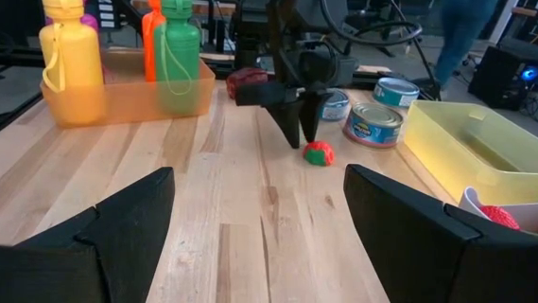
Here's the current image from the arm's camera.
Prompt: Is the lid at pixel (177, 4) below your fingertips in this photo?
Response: No.

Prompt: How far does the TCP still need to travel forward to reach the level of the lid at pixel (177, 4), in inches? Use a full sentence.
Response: The remaining forward travel before the fingers are even with the lid at pixel (177, 4) is 15.5 in.

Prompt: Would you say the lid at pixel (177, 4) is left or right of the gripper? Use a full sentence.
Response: To center on the lid at pixel (177, 4), the arm must translate left.

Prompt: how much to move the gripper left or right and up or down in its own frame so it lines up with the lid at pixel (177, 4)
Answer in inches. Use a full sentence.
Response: It's 4.0 in to the left and 2.8 in up in the gripper's frame.

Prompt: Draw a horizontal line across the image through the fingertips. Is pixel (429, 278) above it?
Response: No.

